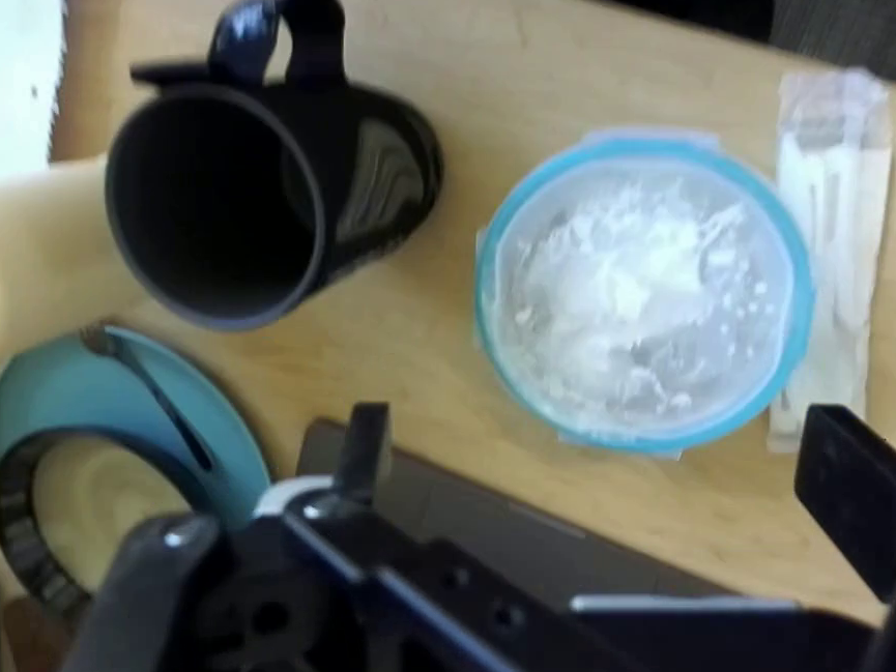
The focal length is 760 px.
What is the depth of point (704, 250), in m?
0.386
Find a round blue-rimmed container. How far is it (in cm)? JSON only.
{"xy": [642, 293], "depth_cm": 39.7}
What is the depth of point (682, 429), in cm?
40.5
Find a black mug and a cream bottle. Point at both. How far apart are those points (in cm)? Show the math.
Black mug: at (217, 206), depth ≈ 37.9 cm
Cream bottle: at (21, 261), depth ≈ 35.3 cm
Gap in the image plane ≈ 8.8 cm
Depth gap = 37.9 - 35.3 = 2.6 cm
Straight-line distance = sqrt(gap in the image plane^2 + depth gap^2) = sqrt(8.8^2 + 2.6^2) = 9.2 cm
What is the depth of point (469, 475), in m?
0.521
